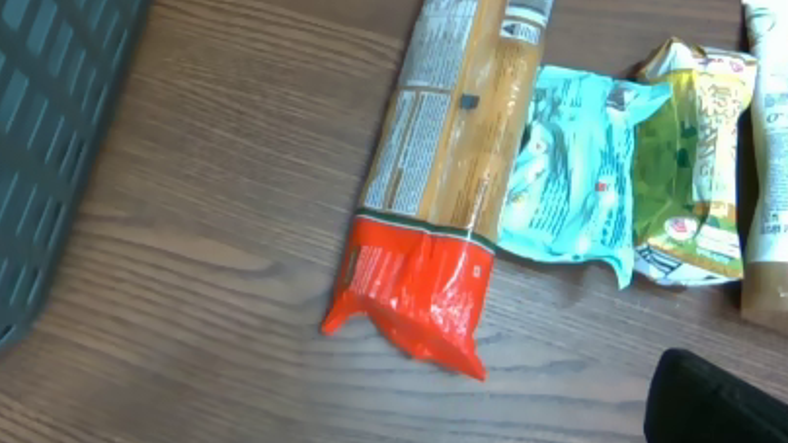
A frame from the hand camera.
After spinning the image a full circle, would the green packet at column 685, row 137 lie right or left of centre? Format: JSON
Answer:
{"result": "right"}
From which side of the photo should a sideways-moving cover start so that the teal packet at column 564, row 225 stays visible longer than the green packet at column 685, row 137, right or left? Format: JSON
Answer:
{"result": "right"}
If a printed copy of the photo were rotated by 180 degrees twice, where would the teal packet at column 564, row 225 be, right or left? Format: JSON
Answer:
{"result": "right"}
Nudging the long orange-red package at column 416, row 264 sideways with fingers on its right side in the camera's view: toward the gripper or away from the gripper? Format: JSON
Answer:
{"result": "toward the gripper"}
